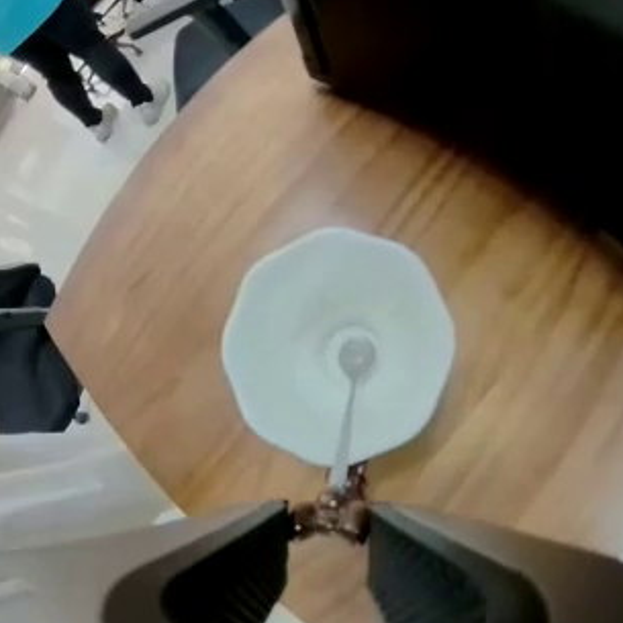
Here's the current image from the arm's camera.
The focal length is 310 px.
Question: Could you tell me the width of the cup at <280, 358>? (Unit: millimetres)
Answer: ~103 mm

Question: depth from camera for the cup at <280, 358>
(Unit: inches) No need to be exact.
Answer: ~6 in

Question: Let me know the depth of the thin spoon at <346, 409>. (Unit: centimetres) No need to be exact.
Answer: ~14 cm

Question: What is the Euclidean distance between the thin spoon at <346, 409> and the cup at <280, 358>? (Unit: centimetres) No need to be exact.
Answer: ~4 cm

